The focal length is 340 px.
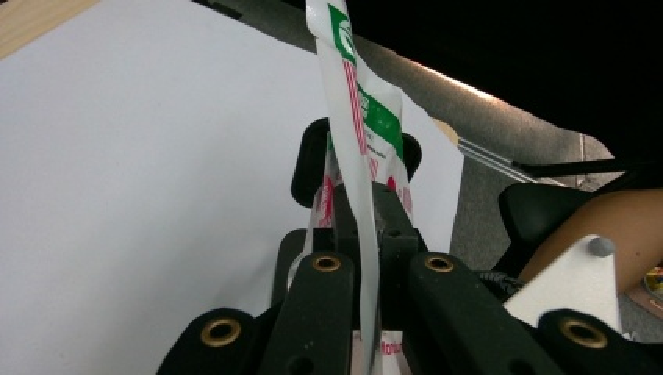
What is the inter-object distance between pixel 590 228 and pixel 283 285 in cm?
30.1

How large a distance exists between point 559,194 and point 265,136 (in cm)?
36.6

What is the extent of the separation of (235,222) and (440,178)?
0.780 ft

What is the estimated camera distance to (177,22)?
1.439 feet

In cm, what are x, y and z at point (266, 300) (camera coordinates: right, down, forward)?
(-5.5, 9.6, 28.8)

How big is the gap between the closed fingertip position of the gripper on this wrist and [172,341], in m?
0.22

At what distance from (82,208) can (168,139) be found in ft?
0.33

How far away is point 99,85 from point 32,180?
0.12 meters

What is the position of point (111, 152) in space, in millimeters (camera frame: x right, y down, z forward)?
(-213, -34, 326)

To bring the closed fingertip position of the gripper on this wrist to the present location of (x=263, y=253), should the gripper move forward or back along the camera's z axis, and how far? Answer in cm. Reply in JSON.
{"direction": "forward", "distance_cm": 19.5}

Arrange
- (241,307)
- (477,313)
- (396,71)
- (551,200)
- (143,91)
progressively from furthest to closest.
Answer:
(396,71) → (551,200) → (143,91) → (241,307) → (477,313)

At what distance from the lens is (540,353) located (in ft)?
0.16

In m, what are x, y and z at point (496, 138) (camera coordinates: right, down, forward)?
(0.708, -0.213, 1.452)

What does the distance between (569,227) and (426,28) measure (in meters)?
1.09

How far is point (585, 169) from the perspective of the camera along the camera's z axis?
124.1 centimetres

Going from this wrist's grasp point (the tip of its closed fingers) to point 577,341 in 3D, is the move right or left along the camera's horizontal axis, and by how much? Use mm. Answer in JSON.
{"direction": "right", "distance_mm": 30}

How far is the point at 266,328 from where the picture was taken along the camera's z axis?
6.1 cm

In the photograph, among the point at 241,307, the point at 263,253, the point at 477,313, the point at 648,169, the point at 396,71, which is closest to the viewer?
the point at 477,313

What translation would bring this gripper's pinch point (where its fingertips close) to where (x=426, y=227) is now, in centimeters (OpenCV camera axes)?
(9.1, 3.5, 24.8)

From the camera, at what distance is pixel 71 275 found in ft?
0.87

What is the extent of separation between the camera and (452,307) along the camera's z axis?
0.196 ft

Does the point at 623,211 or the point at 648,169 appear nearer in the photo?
the point at 623,211

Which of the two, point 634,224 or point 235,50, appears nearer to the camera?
point 634,224

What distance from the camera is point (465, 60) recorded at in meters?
1.26

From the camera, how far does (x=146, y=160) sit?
330 millimetres

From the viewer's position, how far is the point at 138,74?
0.38 m

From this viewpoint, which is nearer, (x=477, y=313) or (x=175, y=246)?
(x=477, y=313)
